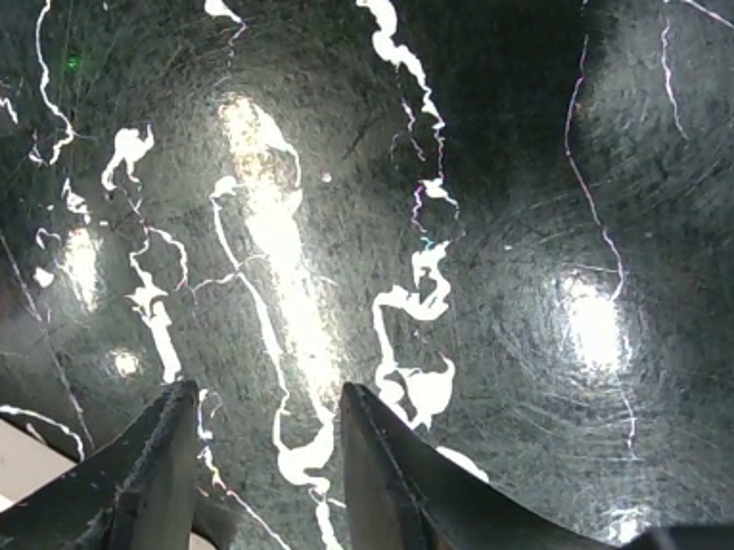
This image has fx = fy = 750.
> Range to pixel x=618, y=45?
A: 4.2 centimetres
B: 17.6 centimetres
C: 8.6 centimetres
B
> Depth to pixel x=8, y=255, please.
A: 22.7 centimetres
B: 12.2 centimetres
A
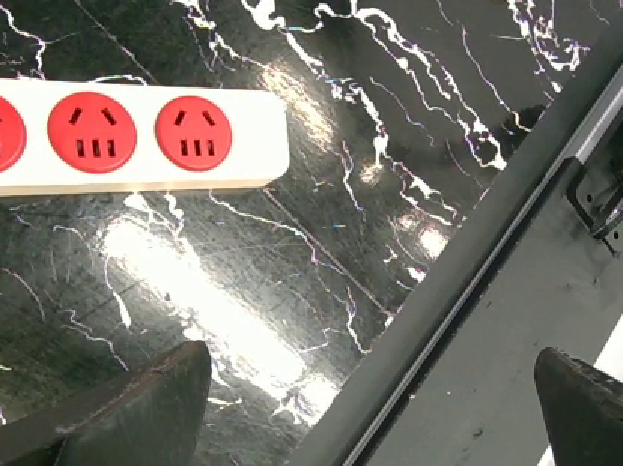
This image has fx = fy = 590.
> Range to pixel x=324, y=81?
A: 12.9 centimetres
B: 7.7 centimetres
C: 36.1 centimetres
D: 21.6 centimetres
C
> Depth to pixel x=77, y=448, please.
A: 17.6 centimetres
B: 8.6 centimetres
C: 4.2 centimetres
B
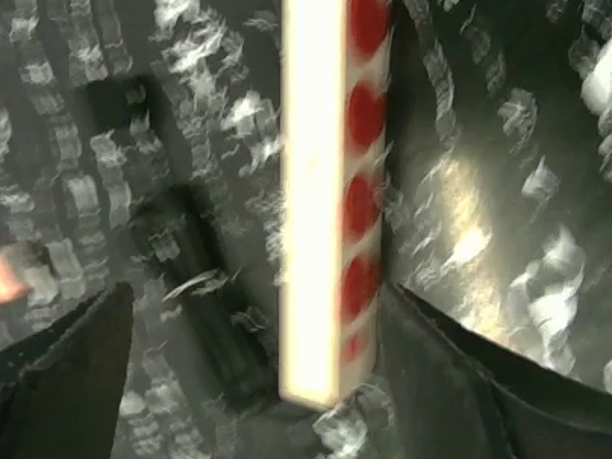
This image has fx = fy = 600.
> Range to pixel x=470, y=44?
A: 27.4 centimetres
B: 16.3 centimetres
A
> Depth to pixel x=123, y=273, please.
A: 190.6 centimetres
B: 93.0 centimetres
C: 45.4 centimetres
C
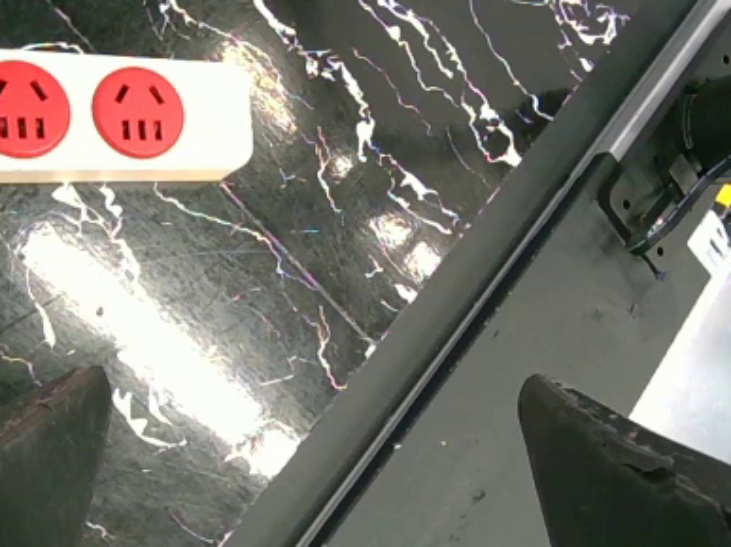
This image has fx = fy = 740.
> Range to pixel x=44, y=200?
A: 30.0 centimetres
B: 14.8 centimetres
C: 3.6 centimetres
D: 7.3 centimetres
A
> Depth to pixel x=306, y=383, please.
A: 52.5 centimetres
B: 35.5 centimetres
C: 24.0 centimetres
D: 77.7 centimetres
B
